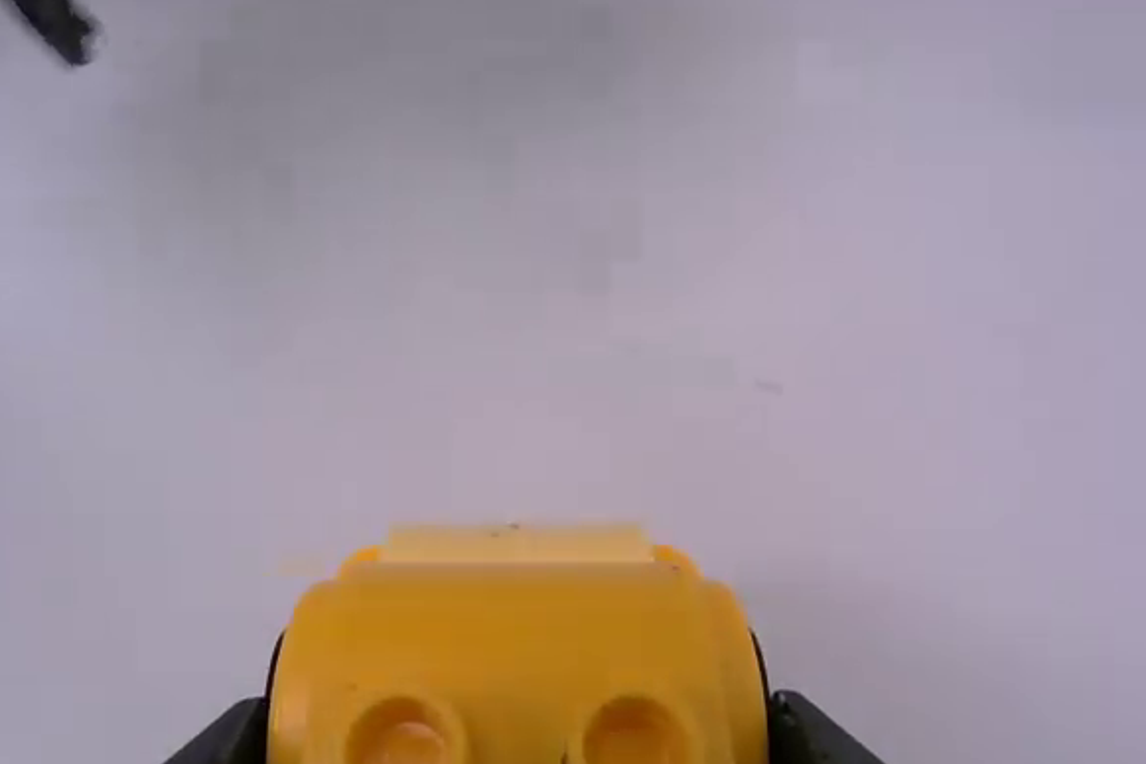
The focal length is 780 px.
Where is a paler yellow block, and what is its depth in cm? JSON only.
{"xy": [517, 715], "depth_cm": 6.4}
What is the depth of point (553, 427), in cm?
15.9
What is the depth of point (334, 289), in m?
0.179
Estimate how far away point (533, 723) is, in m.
0.063
